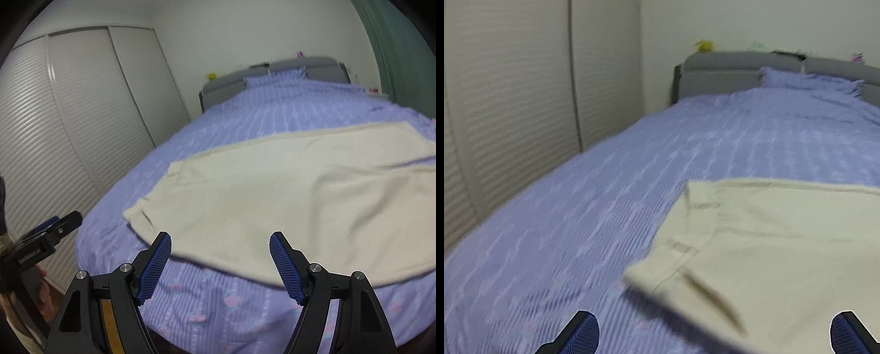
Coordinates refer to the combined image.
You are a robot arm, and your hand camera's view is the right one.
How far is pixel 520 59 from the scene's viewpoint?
49.70 inches

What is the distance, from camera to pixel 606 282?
34.2 centimetres

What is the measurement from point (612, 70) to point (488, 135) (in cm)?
117.7

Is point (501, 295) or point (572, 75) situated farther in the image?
point (572, 75)

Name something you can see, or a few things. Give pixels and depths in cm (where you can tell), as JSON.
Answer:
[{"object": "grey headboard", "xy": [786, 61], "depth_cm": 178.9}, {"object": "purple striped floral cover", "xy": [700, 174]}]

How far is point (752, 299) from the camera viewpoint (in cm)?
27.0

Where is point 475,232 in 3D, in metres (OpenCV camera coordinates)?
(-0.418, 0.093, 0.518)

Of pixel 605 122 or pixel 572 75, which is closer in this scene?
pixel 572 75

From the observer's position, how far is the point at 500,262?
16.23 inches

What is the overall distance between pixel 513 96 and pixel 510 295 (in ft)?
4.02

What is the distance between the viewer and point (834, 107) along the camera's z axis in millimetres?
1324

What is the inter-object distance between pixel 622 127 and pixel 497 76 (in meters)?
1.23

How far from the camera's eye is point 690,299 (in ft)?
0.89

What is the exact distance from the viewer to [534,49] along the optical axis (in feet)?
4.38

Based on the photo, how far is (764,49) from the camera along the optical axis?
1988mm

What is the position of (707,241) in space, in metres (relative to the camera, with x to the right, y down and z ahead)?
(0.059, 0.085, 0.358)

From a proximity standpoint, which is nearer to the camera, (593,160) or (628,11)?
(593,160)

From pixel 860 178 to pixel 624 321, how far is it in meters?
0.59
